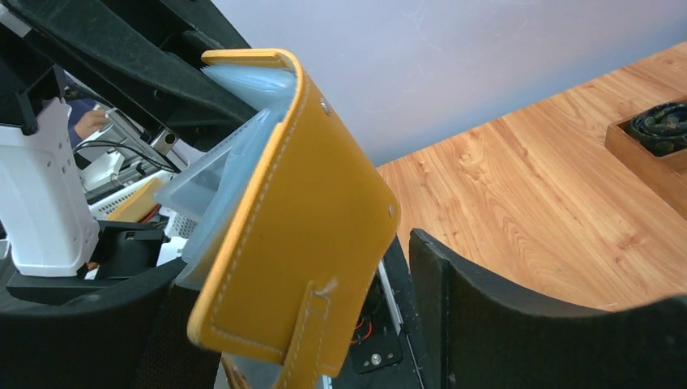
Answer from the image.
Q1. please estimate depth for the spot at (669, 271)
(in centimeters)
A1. 41.2

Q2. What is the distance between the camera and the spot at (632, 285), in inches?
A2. 16.4

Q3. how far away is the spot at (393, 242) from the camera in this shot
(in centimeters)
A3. 59.3

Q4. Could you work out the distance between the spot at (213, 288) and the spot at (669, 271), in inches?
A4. 21.4

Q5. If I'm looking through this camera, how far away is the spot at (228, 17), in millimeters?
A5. 522

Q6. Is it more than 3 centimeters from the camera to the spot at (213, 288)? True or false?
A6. True

